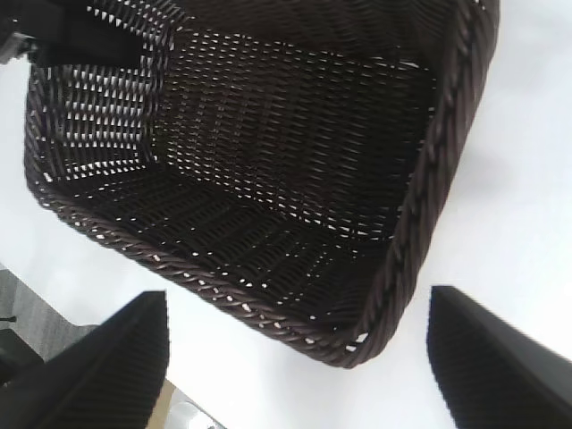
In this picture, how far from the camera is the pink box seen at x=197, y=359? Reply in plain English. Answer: I'd need a view that shows the pink box, and this one doesn't.
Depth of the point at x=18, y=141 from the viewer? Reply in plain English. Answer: Somewhere near 19.5 inches.
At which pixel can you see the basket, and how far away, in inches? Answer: x=268, y=206, 13.6 inches
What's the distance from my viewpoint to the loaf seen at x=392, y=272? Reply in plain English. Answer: I'd need a view that shows the loaf, and this one doesn't.
